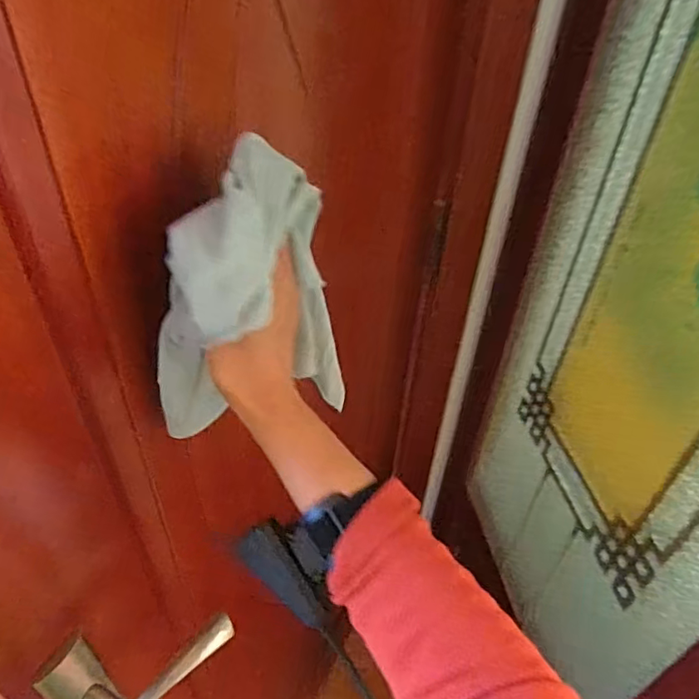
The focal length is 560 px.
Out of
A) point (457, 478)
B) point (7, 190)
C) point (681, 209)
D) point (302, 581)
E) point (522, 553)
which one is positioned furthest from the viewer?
point (457, 478)

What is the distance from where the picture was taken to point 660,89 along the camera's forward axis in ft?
1.896

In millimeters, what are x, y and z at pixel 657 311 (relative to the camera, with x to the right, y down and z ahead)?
(274, -27, 562)

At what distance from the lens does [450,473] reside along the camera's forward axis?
1.131 m

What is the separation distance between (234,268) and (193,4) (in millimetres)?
154

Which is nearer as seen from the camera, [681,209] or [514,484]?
[681,209]

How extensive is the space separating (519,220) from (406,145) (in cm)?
19.7

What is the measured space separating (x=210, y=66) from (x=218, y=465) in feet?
1.022

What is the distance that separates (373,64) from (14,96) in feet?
1.927

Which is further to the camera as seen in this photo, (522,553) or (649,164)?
(522,553)

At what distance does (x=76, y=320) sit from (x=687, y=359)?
494 mm

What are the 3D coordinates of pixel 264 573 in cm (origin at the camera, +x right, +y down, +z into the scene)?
(-5.2, 13.8, 32.1)

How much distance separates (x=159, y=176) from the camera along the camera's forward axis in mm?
347

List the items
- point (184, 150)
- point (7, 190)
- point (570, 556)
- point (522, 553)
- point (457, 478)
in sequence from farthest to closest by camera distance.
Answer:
point (457, 478) > point (522, 553) > point (570, 556) > point (184, 150) > point (7, 190)

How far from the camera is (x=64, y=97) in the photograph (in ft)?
0.917

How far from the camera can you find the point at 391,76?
0.775 meters

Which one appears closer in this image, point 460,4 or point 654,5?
point 654,5

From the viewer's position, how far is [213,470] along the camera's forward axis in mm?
496

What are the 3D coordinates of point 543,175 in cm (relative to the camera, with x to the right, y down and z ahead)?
(24.8, -21.9, 83.3)

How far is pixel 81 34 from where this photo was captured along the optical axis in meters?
0.284

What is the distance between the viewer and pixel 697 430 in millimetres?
512

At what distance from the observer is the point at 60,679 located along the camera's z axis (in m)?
0.382

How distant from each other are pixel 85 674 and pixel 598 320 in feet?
2.022
